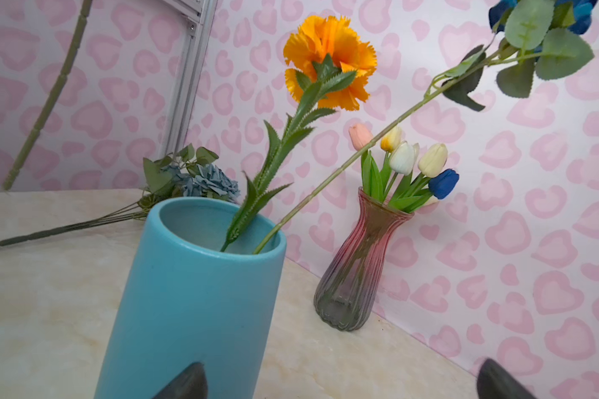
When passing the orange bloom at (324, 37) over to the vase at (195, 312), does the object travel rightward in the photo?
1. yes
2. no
2.
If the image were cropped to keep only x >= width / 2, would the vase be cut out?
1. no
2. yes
2.
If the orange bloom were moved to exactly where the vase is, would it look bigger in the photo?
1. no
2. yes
2.
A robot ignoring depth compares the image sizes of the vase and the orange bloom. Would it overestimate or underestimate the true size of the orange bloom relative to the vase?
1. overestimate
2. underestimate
2.
